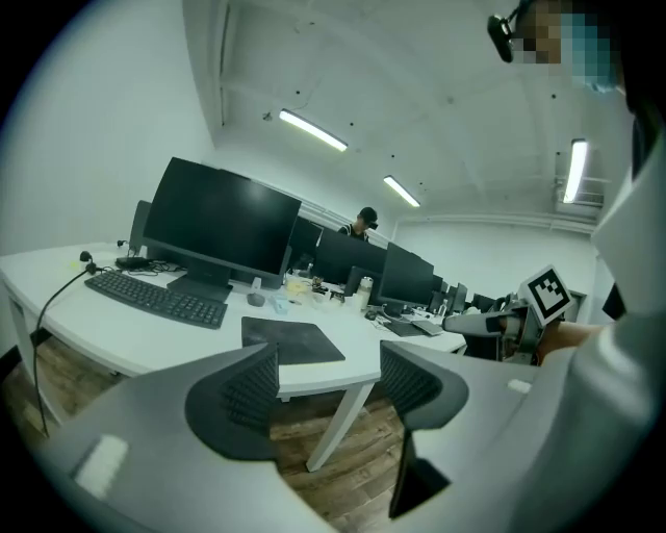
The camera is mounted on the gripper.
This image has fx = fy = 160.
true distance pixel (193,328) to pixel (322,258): 0.916 metres
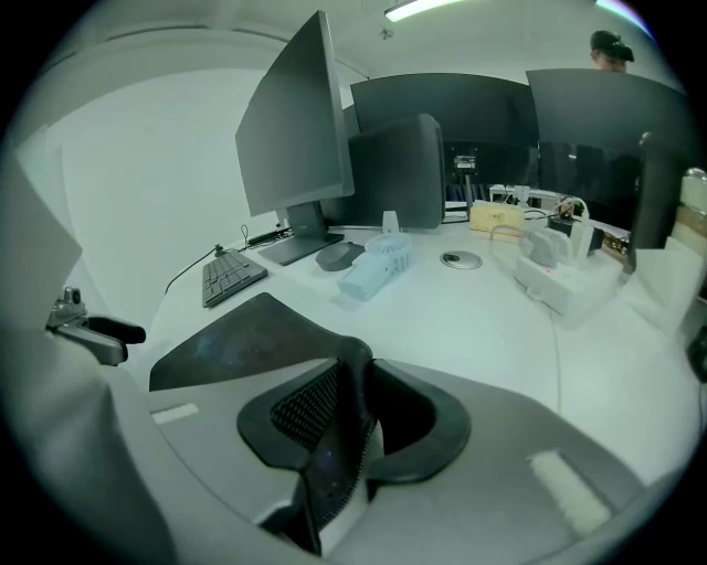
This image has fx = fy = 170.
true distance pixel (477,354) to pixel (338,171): 0.245 metres
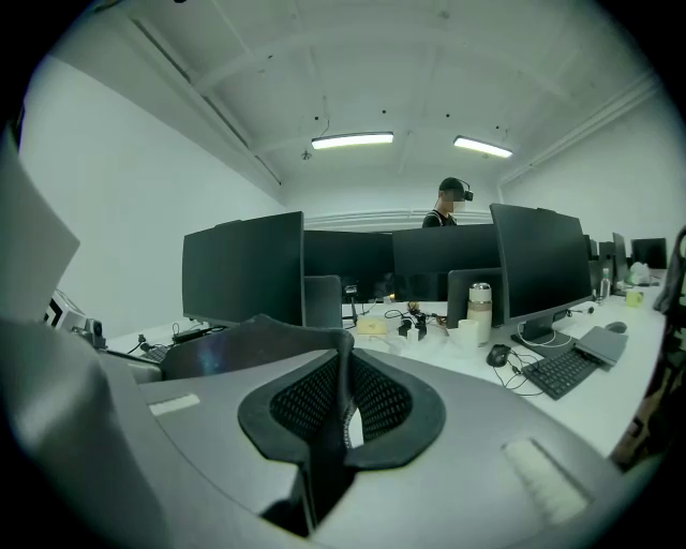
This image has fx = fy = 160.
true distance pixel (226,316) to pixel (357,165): 3.791 metres
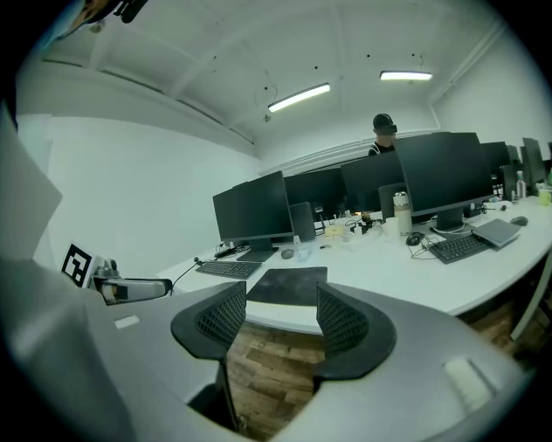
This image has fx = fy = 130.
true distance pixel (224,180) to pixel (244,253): 2.099 metres
